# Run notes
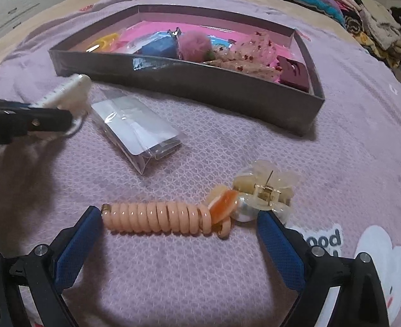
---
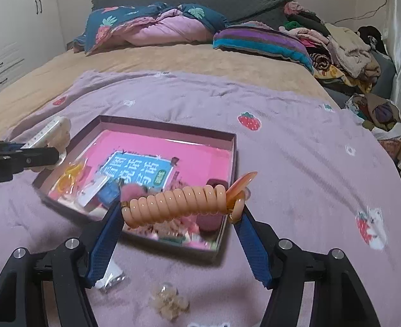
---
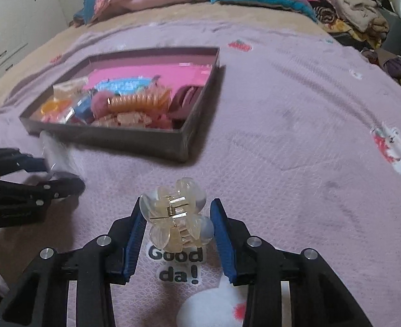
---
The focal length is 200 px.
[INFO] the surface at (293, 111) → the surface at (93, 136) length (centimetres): 24
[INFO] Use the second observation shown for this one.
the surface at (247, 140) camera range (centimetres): 39
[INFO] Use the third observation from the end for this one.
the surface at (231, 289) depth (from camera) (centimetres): 9
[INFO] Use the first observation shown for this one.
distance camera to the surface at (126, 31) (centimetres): 27
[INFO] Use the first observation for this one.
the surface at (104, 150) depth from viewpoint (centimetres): 13
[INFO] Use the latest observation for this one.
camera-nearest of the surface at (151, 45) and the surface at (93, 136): surface at (93, 136)
